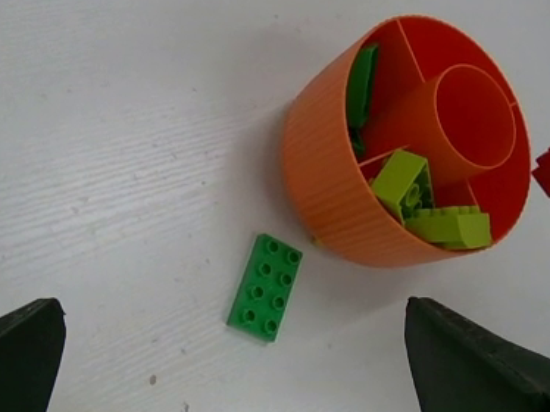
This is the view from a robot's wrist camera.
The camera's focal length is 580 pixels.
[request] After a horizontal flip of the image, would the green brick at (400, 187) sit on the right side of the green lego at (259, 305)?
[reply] No
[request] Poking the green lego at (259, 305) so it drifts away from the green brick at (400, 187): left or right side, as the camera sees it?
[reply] Right
